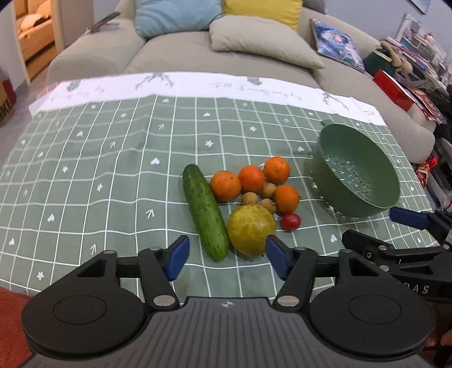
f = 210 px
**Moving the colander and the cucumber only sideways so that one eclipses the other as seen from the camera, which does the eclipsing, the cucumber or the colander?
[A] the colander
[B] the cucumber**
[B] the cucumber

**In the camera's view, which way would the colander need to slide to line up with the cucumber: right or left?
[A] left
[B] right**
[A] left

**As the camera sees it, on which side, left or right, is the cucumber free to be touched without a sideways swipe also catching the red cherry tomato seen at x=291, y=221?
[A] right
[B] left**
[B] left

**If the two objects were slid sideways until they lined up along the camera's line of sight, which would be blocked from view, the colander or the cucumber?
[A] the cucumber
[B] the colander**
[B] the colander

